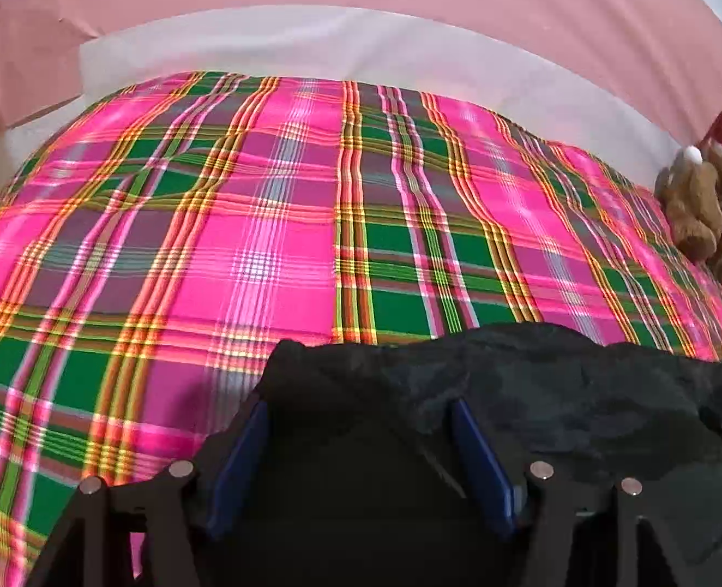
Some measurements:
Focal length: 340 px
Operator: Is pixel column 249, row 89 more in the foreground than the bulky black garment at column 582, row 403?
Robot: no
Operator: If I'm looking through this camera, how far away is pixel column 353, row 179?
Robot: roughly 31.2 cm
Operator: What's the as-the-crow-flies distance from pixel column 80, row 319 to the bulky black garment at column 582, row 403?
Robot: roughly 28.9 cm
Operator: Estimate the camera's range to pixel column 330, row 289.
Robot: roughly 21.6 cm
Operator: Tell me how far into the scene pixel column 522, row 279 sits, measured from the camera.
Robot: roughly 26.5 cm
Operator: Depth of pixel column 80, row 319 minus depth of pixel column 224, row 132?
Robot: roughly -16.8 cm
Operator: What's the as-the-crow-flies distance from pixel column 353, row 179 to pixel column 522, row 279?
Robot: roughly 18.1 cm
